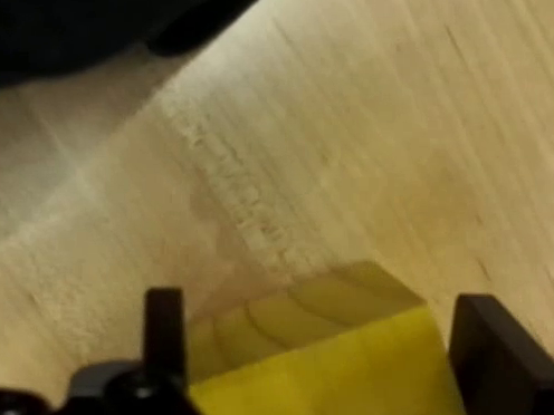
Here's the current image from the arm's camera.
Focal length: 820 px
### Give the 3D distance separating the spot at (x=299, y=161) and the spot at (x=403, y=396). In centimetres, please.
6.8 centimetres

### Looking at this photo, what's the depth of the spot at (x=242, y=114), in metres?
0.199 metres

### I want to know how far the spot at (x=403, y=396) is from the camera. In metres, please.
0.155 metres

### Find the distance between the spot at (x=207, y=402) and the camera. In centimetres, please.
14.8 centimetres

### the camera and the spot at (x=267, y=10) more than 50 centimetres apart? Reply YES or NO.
NO

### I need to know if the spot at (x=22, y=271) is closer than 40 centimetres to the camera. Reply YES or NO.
YES

